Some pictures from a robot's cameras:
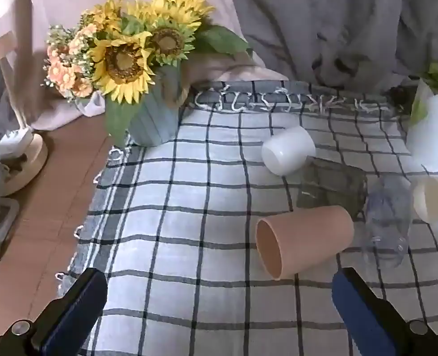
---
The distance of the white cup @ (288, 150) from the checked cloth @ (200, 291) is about 23.4 centimeters.
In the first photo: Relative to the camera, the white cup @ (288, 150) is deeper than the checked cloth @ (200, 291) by 8.7 centimeters.
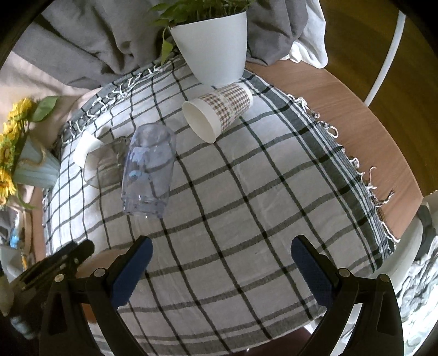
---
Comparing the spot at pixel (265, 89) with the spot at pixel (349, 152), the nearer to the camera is the spot at pixel (349, 152).
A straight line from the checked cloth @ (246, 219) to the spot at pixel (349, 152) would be 20.6 centimeters long.
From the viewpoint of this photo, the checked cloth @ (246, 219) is 21.0 centimeters away.
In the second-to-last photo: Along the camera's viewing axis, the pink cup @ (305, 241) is 28.0 centimeters out.
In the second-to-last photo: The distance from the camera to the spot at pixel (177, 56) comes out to 32.6 centimeters.
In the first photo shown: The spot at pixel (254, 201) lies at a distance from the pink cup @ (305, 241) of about 13.1 centimeters.
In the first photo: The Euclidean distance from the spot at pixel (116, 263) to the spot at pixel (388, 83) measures 65.4 centimeters.
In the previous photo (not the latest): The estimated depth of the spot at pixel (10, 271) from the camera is 32.9 centimeters.
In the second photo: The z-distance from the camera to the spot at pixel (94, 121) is 34.7 centimeters.
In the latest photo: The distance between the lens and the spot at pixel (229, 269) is 19.3 centimeters.
